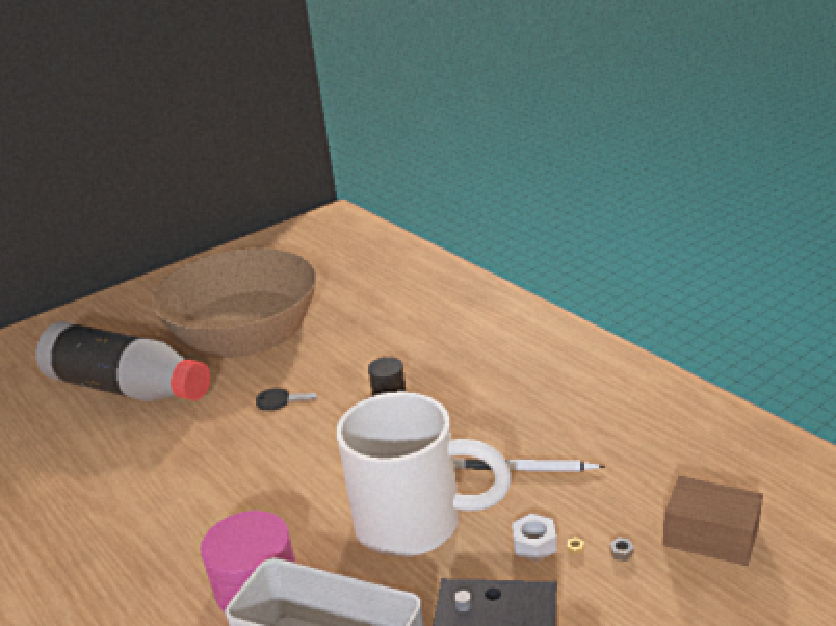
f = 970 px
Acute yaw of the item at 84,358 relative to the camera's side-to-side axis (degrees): 27 degrees
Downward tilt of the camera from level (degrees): 30 degrees
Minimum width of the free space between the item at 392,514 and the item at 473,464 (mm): 20mm
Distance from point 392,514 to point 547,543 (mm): 97mm
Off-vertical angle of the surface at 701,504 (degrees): 90 degrees
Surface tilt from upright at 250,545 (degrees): 90 degrees
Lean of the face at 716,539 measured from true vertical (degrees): 0 degrees
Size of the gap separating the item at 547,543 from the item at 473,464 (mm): 56mm
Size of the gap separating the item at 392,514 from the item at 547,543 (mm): 16mm
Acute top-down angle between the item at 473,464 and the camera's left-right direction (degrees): 9 degrees
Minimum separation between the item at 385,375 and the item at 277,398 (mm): 42mm
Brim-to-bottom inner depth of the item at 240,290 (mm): 35mm
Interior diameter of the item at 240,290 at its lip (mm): 137mm
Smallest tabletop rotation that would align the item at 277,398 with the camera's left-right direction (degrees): 18 degrees
